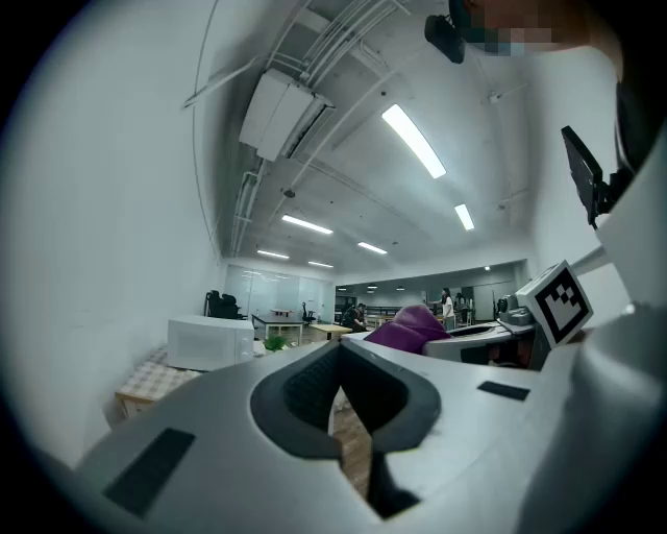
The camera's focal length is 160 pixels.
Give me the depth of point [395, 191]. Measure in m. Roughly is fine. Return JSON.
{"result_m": 2.9}
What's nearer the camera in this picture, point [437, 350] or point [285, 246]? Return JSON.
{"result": "point [437, 350]"}
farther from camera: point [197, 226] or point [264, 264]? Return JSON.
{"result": "point [264, 264]"}
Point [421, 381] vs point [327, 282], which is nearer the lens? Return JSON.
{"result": "point [421, 381]"}
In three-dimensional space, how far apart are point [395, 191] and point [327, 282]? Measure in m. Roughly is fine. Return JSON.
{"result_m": 4.2}
